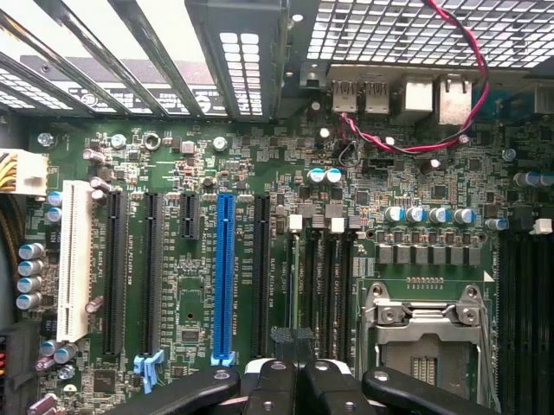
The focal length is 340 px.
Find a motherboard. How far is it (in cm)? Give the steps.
Location: (196, 239)
Edge pixels: (23, 267), (498, 258)
Apparent span = sqrt((498 - 23)**2 + (267 - 258)**2) = 475 px
True span ~ 27.1 cm
Distance = focal length * true span / apparent span = 340 * 27.1 / 475 = 19.4 cm
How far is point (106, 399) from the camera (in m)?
0.19
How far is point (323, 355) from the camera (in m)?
0.19
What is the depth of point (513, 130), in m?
0.20
